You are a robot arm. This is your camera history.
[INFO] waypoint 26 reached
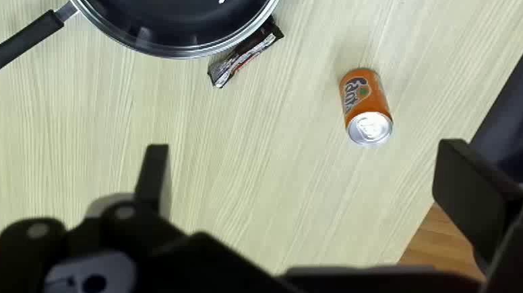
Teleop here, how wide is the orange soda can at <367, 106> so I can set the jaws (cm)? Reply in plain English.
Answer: From the image, the width of the orange soda can at <367, 106> is estimated at 5.5 centimeters.
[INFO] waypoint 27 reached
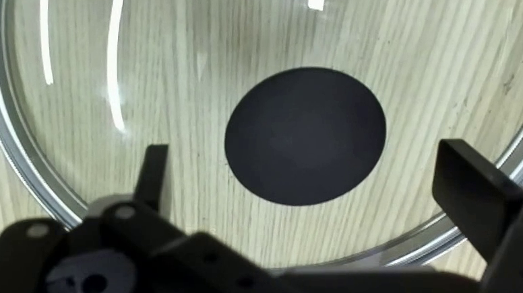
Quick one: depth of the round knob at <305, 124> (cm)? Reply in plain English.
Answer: From the lens, the round knob at <305, 124> is about 17.3 centimeters away.
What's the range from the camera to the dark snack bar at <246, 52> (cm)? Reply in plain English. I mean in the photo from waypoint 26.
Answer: The range from the camera to the dark snack bar at <246, 52> is 65.5 centimeters.
